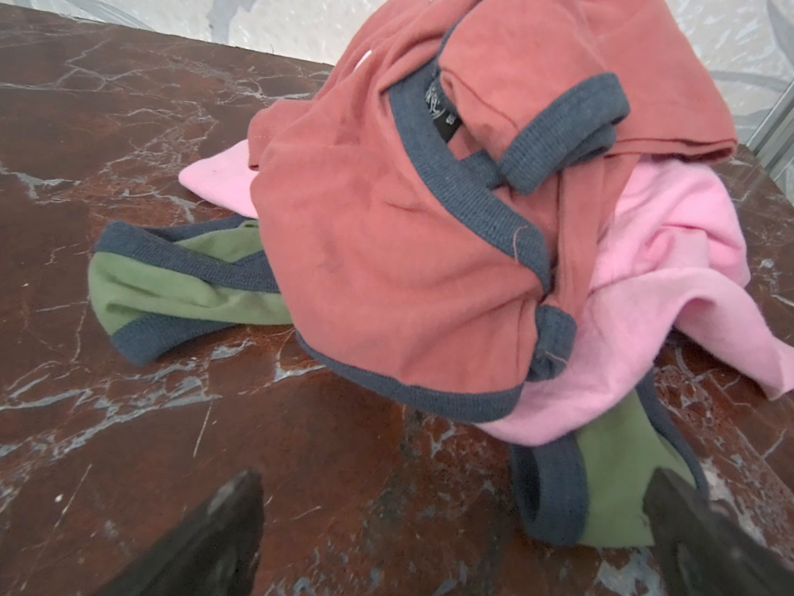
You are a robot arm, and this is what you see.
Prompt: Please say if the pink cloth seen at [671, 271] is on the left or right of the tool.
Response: Right

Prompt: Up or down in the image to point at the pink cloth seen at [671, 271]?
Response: Up

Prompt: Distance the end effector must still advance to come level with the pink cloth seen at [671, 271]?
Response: 7.2cm

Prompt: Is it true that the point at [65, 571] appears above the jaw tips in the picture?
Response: No

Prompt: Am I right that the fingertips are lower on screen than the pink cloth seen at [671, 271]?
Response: Yes

